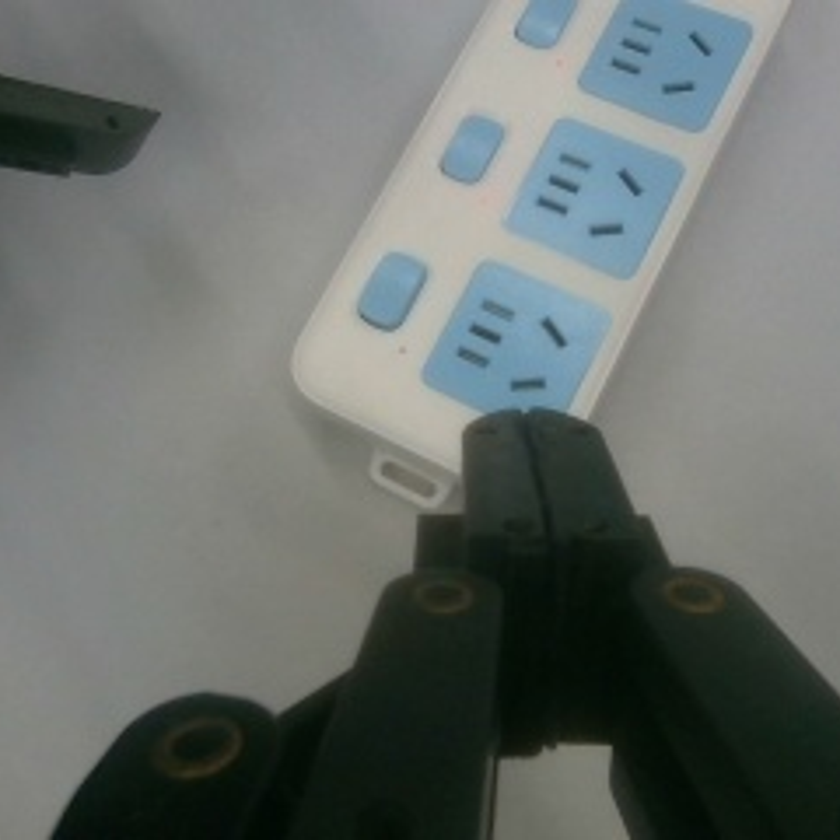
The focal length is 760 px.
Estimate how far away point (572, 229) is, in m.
0.18
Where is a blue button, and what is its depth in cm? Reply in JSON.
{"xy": [393, 288], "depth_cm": 18.1}
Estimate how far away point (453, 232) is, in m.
0.18
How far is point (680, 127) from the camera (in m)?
0.18
